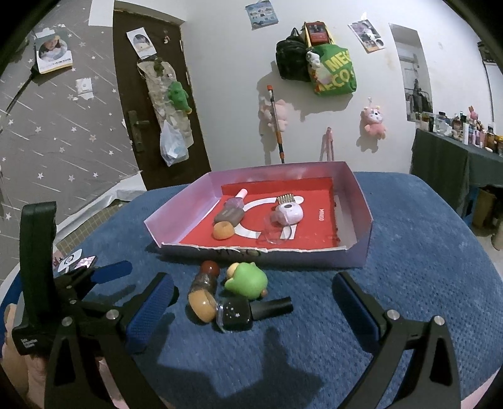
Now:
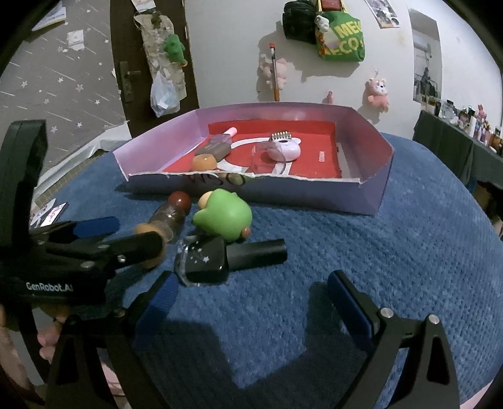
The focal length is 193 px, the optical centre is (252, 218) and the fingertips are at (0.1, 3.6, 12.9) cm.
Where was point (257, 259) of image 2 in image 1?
[273, 311]
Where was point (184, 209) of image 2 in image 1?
[215, 275]
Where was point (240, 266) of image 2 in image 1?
[261, 317]
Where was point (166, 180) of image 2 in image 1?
[196, 251]
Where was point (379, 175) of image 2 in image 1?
[362, 240]
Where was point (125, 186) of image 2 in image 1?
[155, 248]
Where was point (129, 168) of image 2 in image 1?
[159, 235]
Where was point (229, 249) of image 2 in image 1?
[253, 306]
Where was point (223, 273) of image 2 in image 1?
[250, 323]
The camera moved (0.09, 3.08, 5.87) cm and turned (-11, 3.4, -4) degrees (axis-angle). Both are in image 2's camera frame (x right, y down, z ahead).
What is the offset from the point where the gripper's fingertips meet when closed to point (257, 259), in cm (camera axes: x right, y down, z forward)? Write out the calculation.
Match in image 1: (273, 311)
Lens distortion: too large to triangulate
Estimated depth ≈ 13.0 cm
Right of the camera = (x − centre x) × depth ÷ focal length = (257 − 252) × 13.0 ÷ 193 = 0.3 cm
Down from the camera = (y − centre y) × depth ÷ focal length = (259 − 218) × 13.0 ÷ 193 = 2.8 cm
Offset = (right, down, depth) − fingertips = (0.3, 2.8, 13.0) − (0.1, 3.6, 12.9) = (0.2, -0.8, 0.1) cm
Would closing now pinch that exact spot? yes
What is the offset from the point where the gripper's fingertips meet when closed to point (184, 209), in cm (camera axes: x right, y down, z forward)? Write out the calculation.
Match in image 1: (215, 275)
Lens distortion: too large to triangulate
Estimated depth ≈ 17.6 cm
Right of the camera ≈ -6.4 cm
Down from the camera ≈ -0.9 cm
Offset = (right, down, depth) − fingertips = (-6.4, -0.9, 17.6) − (0.1, 3.6, 12.9) = (-6.5, -4.5, 4.7) cm
Would closing now pinch that exact spot? no
